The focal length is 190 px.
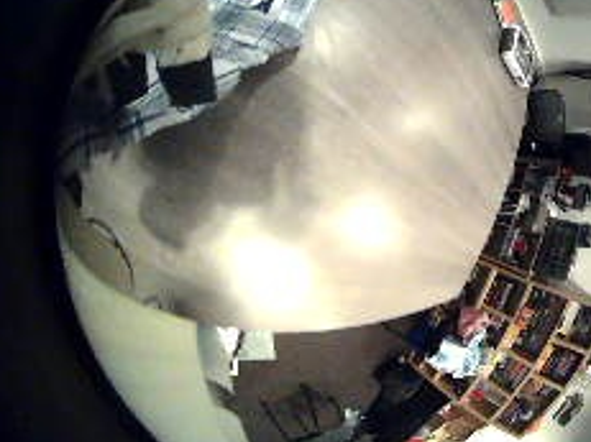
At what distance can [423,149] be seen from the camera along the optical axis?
23.2 cm

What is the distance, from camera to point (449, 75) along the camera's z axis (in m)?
0.193

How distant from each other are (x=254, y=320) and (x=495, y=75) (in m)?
0.690

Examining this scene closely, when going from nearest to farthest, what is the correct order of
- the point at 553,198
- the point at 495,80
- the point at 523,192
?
the point at 495,80
the point at 553,198
the point at 523,192

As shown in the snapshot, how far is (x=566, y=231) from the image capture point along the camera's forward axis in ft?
1.583

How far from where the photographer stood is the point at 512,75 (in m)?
0.182

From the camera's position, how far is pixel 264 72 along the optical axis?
0.181m

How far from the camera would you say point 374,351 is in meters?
1.538

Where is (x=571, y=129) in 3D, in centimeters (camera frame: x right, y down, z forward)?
(196.4, -68.0, 25.1)

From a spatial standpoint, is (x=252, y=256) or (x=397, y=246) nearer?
(x=252, y=256)

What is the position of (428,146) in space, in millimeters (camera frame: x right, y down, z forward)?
(195, -116, 231)

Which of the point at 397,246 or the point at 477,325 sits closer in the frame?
the point at 397,246

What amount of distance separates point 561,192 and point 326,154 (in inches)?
83.39

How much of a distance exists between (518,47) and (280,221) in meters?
0.687

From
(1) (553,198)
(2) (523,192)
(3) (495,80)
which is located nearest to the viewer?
(3) (495,80)

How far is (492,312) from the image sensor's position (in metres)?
1.044

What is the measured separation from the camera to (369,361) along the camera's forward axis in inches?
61.97

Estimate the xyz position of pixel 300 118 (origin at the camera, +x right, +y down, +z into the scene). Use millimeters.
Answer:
(-2, -108, 201)

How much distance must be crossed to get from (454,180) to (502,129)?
0.265 metres

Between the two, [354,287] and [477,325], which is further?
[477,325]

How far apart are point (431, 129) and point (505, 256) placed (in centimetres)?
187.6

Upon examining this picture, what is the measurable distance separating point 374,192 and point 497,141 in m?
0.388

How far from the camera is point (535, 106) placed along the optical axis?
16.18 inches
